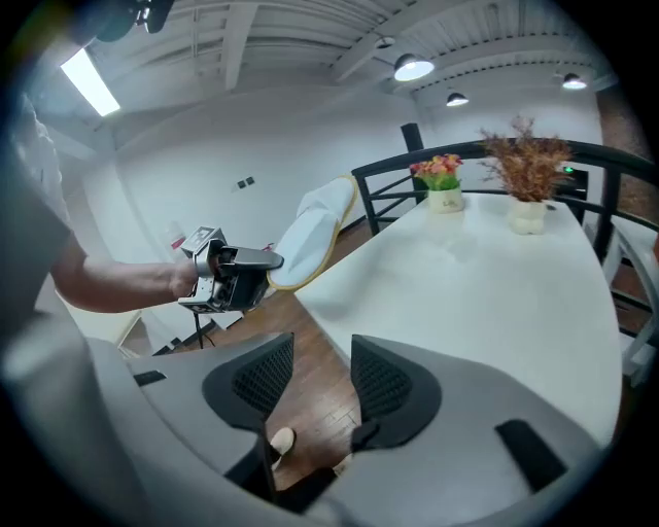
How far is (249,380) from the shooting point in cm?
6.4

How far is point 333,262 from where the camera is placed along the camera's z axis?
2140mm

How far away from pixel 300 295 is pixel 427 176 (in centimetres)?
56.6

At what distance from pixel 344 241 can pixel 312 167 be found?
4.375 feet

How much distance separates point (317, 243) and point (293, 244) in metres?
0.041

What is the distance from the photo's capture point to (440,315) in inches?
7.82

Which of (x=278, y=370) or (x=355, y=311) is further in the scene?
(x=355, y=311)

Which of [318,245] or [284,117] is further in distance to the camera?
[284,117]

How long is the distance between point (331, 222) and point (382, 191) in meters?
1.234

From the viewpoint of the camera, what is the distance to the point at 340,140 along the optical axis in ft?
7.844

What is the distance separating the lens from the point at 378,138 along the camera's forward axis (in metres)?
2.821

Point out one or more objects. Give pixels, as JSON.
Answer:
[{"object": "table", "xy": [484, 299]}]

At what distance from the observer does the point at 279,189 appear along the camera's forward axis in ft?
6.890

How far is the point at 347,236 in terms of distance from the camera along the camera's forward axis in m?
2.779

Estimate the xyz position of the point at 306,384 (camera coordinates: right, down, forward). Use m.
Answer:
(-0.150, 0.832, 0.866)

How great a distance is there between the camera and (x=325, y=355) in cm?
101.7

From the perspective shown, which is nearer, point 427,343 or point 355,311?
point 427,343

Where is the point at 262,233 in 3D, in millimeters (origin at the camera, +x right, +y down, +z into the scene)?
(-962, -384, 2120)
